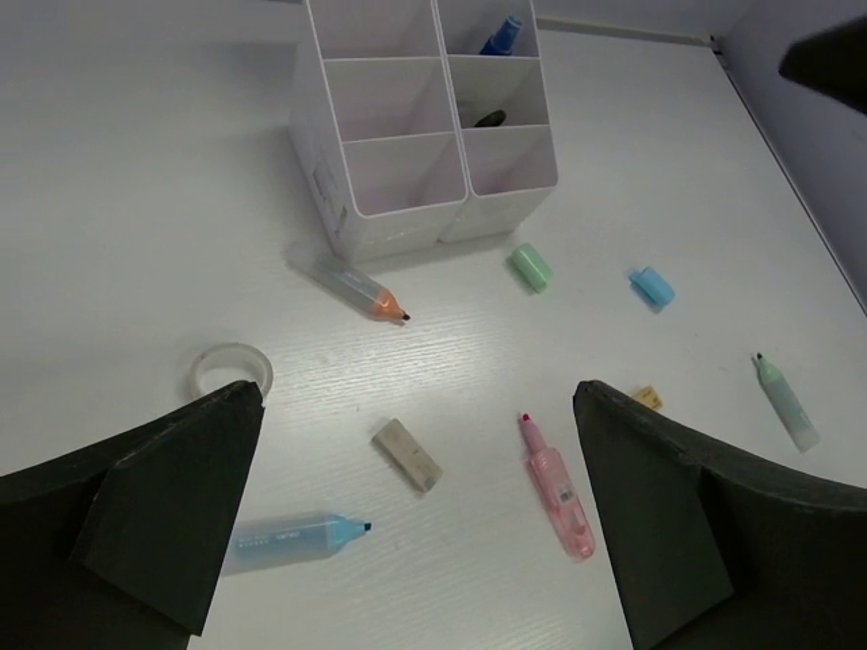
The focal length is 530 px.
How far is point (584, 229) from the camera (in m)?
0.54
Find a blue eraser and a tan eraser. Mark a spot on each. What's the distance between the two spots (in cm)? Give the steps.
Blue eraser: at (648, 280), depth ~ 52.4 cm
Tan eraser: at (396, 440), depth ~ 37.6 cm
Gap across the image ~ 27.0 cm
Depth gap = 52.4 - 37.6 = 14.8 cm
Straight-line distance = sqrt(gap across the image**2 + depth gap**2) = sqrt(27.0**2 + 14.8**2) = 30.8 cm
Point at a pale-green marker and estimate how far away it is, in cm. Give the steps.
Pixel: (772, 379)
Edge pixels: (757, 355), (811, 448)
Apparent size = sqrt((811 - 757)**2 + (448 - 355)**2) = 108 px
Actual size ~ 10.5 cm
Depth = focal length * actual size / apparent size = 530 * 10.5 / 108 = 51.5 cm
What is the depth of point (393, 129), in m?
0.44
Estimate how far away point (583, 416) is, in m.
0.15
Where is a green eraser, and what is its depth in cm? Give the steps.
Pixel: (524, 257)
Edge pixels: (516, 248), (548, 285)
Apparent size = sqrt((548 - 516)**2 + (285 - 248)**2) = 49 px
Actual size ~ 4.4 cm
Depth = focal length * actual size / apparent size = 530 * 4.4 / 49 = 47.6 cm
